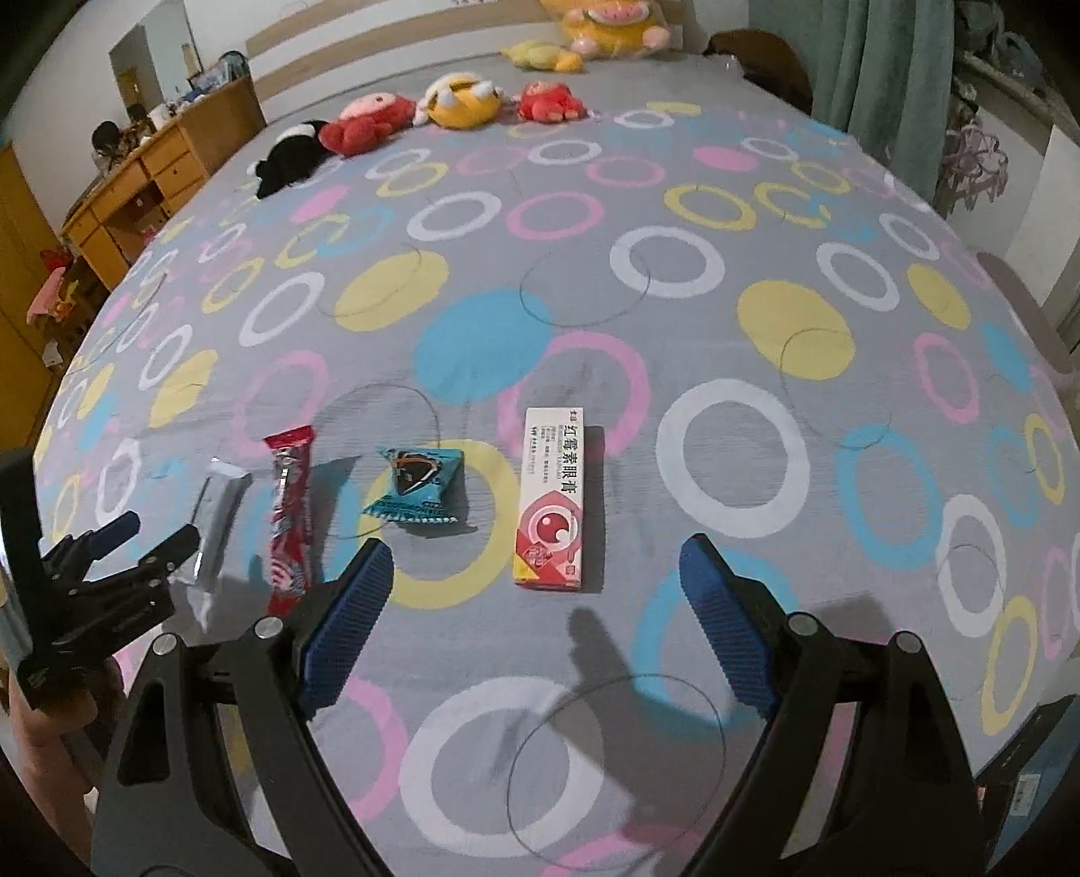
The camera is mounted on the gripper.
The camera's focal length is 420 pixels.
(1) How far is the ointment box at 553,455 from me, looking through this camera?
Solution: about 0.223m
(2) How wide is the ointment box at 553,455, for grasping purposes?
Solution: about 0.032m
